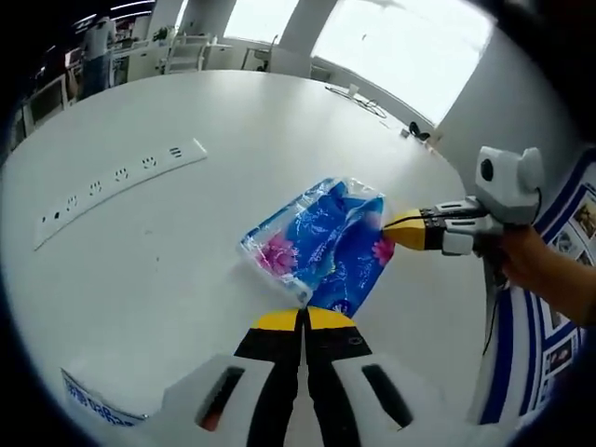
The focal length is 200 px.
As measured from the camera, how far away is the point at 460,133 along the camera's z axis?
129.2 centimetres

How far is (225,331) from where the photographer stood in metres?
0.12

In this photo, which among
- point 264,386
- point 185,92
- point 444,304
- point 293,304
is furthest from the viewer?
point 185,92

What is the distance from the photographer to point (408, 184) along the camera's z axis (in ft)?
1.39

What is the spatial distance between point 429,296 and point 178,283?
0.973 feet

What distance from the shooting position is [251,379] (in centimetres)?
4.9

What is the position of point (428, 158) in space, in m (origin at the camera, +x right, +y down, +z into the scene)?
(0.631, -0.317, 0.802)

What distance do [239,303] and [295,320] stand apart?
0.212 feet

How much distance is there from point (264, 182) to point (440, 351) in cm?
32.2

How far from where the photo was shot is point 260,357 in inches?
2.53

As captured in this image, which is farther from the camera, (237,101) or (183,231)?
(237,101)

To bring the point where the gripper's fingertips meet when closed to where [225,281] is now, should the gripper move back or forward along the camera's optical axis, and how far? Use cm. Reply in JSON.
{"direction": "forward", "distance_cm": 2.2}

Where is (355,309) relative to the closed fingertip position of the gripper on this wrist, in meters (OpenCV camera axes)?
(0.042, 0.016, 0.010)

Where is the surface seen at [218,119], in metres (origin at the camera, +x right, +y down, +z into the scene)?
(-0.157, -0.189, 0.303)

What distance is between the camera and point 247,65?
2088mm

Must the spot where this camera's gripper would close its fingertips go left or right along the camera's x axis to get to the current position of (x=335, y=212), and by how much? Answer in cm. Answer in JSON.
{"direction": "right", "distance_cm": 3.1}

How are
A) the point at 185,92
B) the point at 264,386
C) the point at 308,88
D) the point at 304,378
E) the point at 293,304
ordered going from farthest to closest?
the point at 308,88, the point at 185,92, the point at 293,304, the point at 304,378, the point at 264,386

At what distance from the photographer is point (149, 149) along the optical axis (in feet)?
0.65

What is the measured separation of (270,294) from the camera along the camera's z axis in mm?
154

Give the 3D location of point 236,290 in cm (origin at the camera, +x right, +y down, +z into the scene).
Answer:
(-5.4, 5.5, 14.5)

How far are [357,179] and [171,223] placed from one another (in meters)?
0.29

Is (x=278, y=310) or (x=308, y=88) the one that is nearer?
(x=278, y=310)

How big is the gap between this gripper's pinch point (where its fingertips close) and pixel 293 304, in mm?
37

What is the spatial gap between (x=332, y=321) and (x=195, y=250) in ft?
0.42

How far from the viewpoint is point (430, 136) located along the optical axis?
106.6cm

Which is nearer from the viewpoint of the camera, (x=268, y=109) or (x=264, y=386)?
(x=264, y=386)

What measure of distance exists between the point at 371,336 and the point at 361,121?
727 mm
